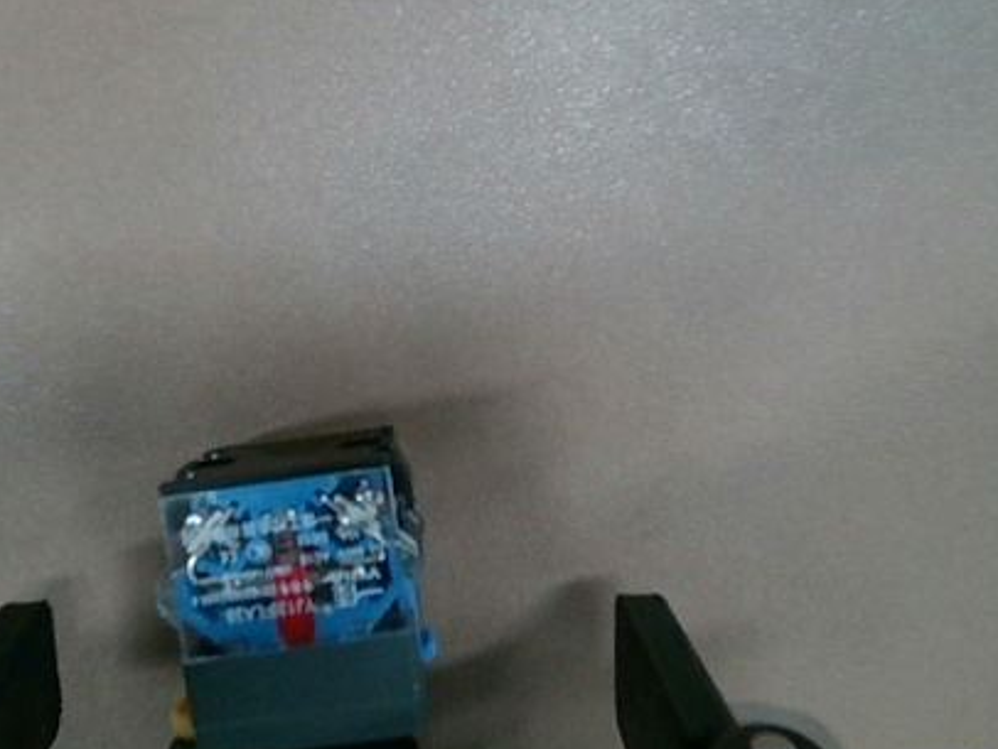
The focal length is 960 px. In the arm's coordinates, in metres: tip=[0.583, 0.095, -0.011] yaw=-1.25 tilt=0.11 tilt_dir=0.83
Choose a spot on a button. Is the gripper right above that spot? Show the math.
Button: at (288, 597)
Where the gripper would land: (336, 614)
Offset right in the picture ≈ -0.003 m
Offset up in the picture ≈ 0.018 m
Picture right, in the arm's axes = (cos(yaw), sin(yaw)) = (cos(-1.25), sin(-1.25)) = (0.315, -0.949)
Picture up, in the arm's axes = (-sin(yaw), cos(yaw)) = (0.949, 0.315)
Move = offset right × picture right + offset up × picture up = -0.003 × (0.315, -0.949) + 0.018 × (0.949, 0.315) = (0.016, 0.009) m
New position = tip + move = (0.583, 0.095) + (0.016, 0.009) = (0.599, 0.104) m
Distance to move = √(0.016² + 0.009²) = 0.018 m
Lined up (within 0.02 m)? 0.018 < 0.02, so yes
